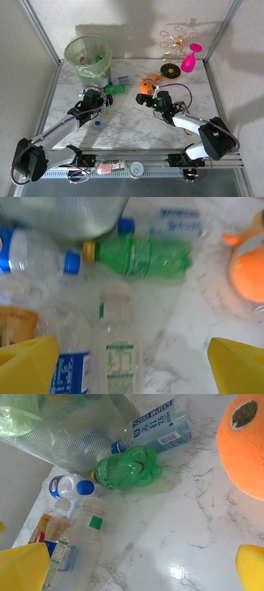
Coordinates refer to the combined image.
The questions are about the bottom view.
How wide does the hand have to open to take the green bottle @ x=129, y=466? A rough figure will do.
That'd be about 53 millimeters.
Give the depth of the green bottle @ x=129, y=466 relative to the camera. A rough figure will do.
The depth is 266 millimeters.
